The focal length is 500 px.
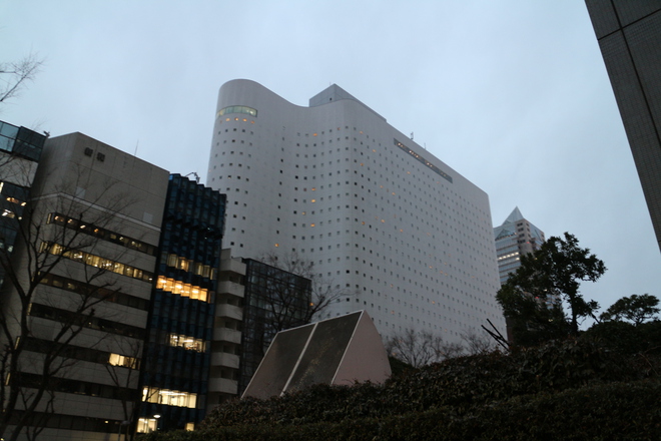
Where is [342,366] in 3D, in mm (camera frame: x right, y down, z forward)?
(325, 4110, 14188)

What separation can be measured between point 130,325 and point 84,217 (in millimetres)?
11462

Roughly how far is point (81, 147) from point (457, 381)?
45827mm

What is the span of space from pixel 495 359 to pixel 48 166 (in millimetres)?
47621

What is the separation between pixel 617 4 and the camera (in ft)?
40.4

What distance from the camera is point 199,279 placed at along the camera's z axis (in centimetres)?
5441

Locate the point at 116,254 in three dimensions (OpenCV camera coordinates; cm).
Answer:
(-1758, 276, 4134)

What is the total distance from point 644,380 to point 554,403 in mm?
1290

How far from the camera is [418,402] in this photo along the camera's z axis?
10.3 meters

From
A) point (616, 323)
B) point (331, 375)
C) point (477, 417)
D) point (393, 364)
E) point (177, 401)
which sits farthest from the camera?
point (177, 401)

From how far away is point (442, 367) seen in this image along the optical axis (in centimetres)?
1051

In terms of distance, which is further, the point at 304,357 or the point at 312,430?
the point at 304,357

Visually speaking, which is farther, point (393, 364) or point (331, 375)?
point (393, 364)

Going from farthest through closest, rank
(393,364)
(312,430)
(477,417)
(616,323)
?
(393,364), (616,323), (312,430), (477,417)

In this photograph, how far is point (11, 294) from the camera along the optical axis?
41062 mm

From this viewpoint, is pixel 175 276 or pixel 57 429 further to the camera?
pixel 175 276

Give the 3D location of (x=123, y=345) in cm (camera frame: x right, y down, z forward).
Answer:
(-1836, 1107, 4466)

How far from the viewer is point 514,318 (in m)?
29.4

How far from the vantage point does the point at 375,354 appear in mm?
15469

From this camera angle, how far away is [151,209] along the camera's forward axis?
5081 cm

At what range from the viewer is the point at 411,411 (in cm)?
1028

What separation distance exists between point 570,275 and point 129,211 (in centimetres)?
3808

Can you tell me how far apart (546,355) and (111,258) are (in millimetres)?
44494
